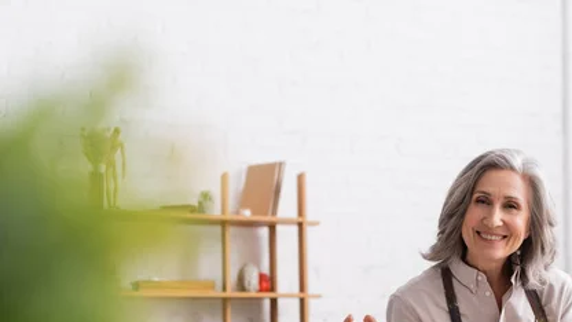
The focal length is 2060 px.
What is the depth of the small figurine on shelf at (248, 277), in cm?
646.0
